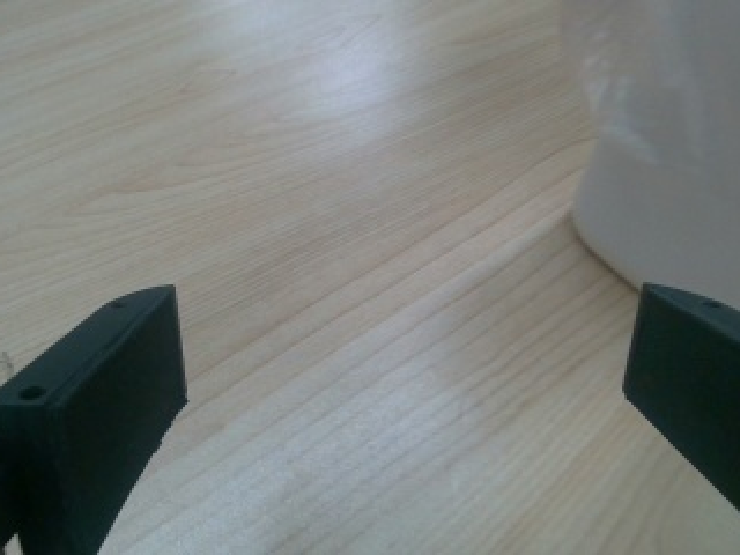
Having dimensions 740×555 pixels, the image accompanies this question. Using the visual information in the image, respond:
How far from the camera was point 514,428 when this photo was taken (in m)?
0.167

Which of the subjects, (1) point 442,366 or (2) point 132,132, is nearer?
(1) point 442,366

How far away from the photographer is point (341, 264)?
0.664 feet

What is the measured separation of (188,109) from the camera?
256mm

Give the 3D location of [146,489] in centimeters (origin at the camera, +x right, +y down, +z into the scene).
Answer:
(-7.0, 6.6, 15.4)

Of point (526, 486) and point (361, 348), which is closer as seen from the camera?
point (526, 486)

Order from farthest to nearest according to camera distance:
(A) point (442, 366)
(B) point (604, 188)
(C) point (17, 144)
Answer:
(C) point (17, 144) > (B) point (604, 188) > (A) point (442, 366)

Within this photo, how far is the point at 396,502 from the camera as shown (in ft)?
0.503

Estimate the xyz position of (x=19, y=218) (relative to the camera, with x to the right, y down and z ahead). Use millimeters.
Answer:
(-155, -26, 214)

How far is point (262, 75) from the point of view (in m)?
0.273

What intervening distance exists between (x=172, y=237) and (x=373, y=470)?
0.127 m

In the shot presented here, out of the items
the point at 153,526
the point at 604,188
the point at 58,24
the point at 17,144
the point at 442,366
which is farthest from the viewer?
the point at 58,24

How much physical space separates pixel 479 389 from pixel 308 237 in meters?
0.092

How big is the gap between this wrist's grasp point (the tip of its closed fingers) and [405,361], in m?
0.070

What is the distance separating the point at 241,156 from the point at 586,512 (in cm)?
20.0

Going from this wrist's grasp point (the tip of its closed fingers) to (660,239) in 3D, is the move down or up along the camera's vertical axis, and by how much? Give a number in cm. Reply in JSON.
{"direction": "up", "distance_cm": 2.2}

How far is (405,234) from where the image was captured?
0.211 meters

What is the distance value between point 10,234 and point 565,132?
25.8 cm

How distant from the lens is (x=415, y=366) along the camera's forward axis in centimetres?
17.8

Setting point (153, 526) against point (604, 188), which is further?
point (604, 188)

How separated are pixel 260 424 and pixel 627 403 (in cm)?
12.4

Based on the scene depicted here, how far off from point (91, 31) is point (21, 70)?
49 mm

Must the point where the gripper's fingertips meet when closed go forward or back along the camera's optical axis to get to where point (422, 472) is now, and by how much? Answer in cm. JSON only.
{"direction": "forward", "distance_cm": 4.5}

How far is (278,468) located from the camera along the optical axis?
158 mm

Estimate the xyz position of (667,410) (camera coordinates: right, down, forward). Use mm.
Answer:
(52, 23, 89)

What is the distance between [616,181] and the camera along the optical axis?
0.199m

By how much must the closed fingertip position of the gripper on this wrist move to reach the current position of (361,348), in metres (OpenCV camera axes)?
(-0.008, 0.018, 0.068)
